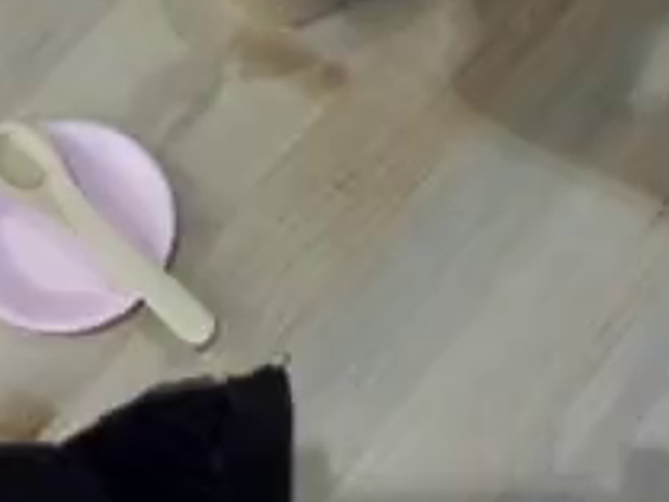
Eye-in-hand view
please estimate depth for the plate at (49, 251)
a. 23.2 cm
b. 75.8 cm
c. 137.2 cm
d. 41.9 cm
d
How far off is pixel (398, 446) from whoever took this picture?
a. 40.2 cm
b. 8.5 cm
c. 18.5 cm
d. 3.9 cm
a
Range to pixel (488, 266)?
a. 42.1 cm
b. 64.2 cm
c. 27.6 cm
a
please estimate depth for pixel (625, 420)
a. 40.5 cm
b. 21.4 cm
a
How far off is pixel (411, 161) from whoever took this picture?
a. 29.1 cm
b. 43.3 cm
b
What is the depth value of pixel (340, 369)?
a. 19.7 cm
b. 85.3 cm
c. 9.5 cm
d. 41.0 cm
d
